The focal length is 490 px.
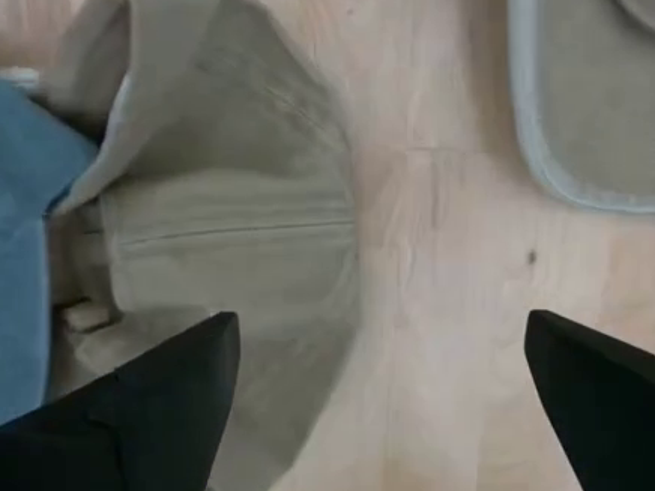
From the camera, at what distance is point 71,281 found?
0.206m

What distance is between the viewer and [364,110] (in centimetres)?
20.7

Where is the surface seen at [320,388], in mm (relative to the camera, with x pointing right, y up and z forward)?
(-3, -64, 219)

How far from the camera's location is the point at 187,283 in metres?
0.192

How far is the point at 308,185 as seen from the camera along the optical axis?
0.197m

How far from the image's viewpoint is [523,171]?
0.210 meters

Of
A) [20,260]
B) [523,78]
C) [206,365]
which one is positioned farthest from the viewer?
[523,78]

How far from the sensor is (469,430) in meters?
0.238

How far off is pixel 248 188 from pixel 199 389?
0.386 feet

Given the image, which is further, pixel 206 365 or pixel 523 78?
pixel 523 78

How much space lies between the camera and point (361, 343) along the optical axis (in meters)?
0.231

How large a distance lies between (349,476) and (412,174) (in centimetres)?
15.6

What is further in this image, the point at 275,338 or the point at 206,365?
the point at 275,338

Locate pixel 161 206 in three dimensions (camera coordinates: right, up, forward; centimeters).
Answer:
(-6.3, 1.5, 18.4)

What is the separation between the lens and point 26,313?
0.563ft

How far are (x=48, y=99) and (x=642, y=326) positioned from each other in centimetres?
26.0

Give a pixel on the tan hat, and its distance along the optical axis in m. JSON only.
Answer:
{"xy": [226, 231], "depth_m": 0.191}
